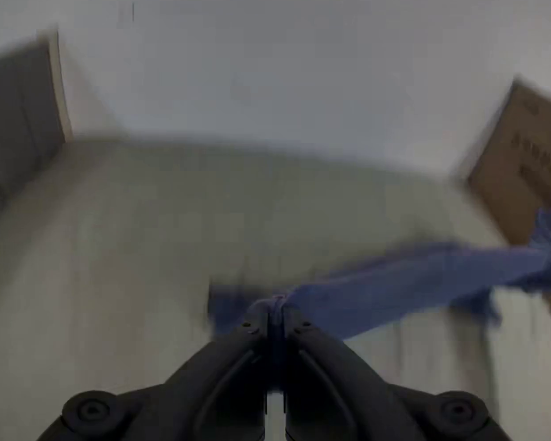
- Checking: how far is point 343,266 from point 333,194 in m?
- 0.211 metres
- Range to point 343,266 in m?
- 0.426 metres
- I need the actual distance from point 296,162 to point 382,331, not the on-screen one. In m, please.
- 0.467 metres
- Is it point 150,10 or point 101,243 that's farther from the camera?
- point 150,10
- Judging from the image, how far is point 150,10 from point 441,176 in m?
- 1.071 metres
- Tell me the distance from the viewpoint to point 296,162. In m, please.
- 0.659 metres
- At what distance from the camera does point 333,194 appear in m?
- 0.581 metres
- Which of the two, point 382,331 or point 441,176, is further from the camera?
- point 441,176
